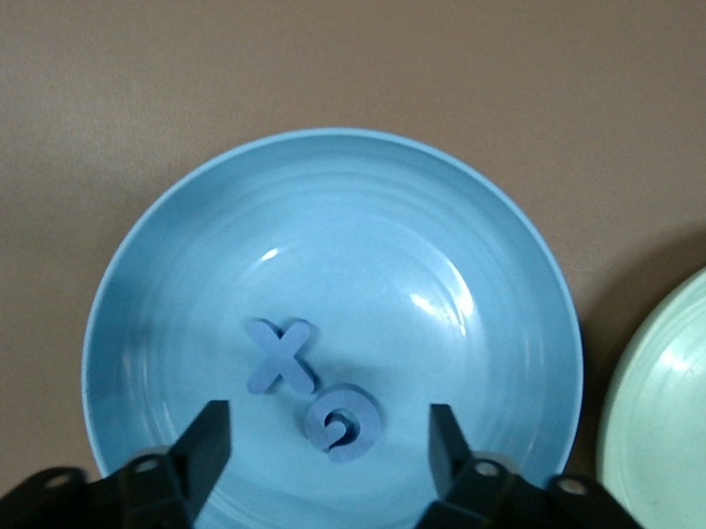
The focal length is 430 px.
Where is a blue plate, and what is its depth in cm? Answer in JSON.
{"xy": [427, 289], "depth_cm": 18.6}
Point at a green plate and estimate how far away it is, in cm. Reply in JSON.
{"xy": [653, 429], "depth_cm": 18.9}
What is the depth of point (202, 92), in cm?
18.5
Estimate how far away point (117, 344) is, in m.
0.170
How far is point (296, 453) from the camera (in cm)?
18.5
